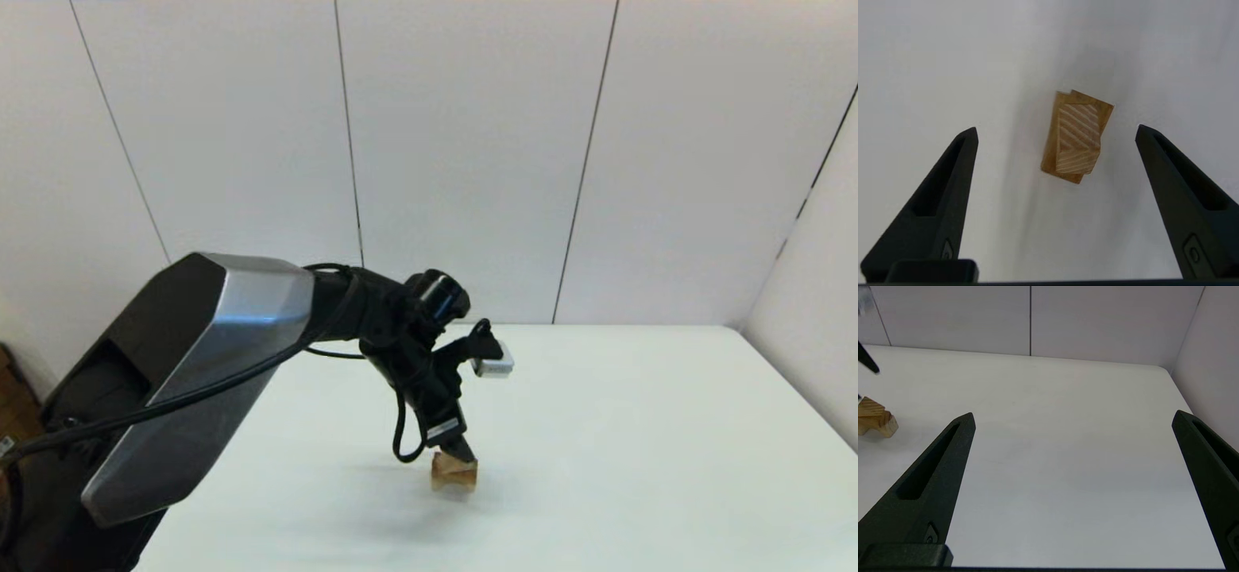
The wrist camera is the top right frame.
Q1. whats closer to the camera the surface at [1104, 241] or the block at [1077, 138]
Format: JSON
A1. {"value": "block at [1077, 138]"}

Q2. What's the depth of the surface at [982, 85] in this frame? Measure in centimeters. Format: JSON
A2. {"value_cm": 20}

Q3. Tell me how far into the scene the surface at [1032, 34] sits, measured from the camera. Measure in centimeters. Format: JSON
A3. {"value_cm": 20}

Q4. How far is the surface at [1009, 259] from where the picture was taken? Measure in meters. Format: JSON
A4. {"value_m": 0.24}

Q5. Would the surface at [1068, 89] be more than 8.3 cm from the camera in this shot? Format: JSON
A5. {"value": true}

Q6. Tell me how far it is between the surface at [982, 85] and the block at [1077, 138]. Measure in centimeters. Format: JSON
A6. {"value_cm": 9}

